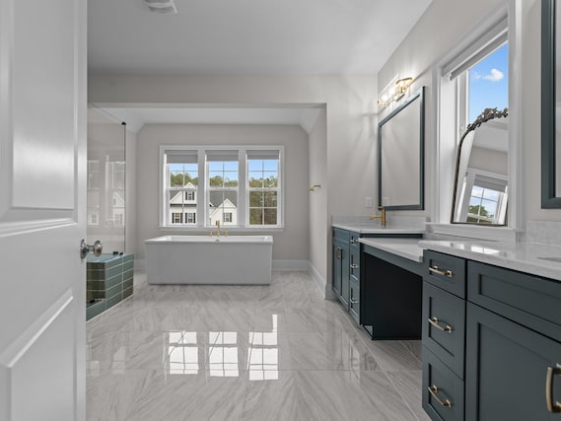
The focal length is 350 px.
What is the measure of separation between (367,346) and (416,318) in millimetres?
502

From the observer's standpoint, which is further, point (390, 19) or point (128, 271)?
point (128, 271)

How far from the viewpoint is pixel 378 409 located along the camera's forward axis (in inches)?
74.4

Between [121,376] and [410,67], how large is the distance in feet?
11.3

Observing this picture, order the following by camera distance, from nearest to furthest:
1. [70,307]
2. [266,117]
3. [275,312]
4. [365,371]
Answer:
[70,307] < [365,371] < [275,312] < [266,117]

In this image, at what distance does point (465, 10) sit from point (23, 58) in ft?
8.62

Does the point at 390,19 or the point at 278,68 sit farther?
the point at 278,68

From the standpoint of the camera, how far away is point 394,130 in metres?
3.62

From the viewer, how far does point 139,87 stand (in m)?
4.20

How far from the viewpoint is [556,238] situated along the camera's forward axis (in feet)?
5.28

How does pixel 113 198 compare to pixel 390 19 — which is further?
pixel 113 198

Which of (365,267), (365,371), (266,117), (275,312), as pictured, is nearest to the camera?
(365,371)

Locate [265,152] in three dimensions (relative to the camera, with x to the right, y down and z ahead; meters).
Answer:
(-0.27, -1.05, 6.24)

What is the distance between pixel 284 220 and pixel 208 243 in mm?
1786

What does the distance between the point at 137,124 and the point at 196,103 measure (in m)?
2.20

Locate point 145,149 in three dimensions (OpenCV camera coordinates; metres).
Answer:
(-2.40, -1.08, 6.07)

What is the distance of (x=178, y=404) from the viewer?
6.18 ft

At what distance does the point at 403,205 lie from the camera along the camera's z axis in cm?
340

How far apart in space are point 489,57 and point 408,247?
1.28 meters

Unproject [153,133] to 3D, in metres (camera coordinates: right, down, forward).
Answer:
(-2.26, -1.37, 6.09)

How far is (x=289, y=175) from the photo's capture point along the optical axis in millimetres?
6190

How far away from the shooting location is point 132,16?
293 centimetres

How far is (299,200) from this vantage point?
6205mm
